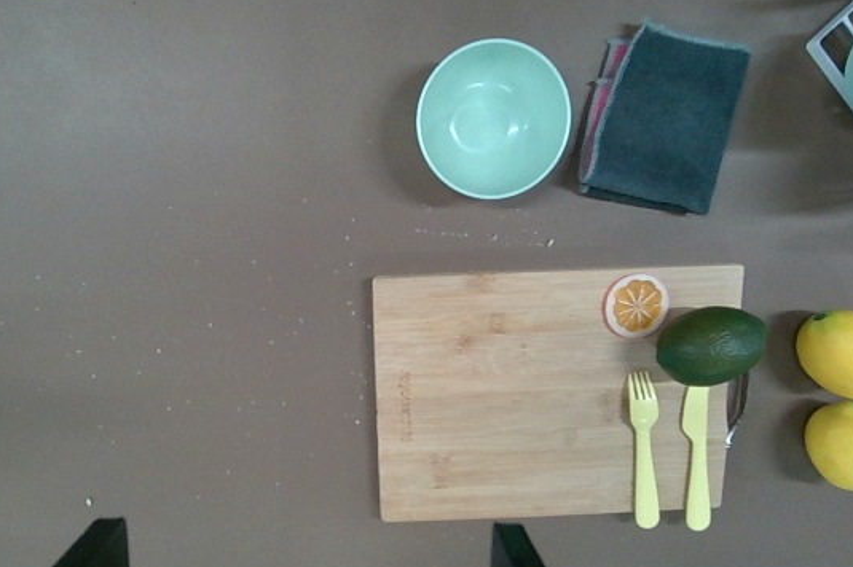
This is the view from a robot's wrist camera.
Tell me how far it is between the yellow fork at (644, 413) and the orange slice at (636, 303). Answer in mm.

Somewhere around 101 millimetres.

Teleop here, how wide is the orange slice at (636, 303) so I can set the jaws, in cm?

Something like 5.6 centimetres.

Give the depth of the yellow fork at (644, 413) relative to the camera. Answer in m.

It's 0.552 metres away.

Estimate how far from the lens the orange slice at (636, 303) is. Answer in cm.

It's roughly 53.7 centimetres from the lens.

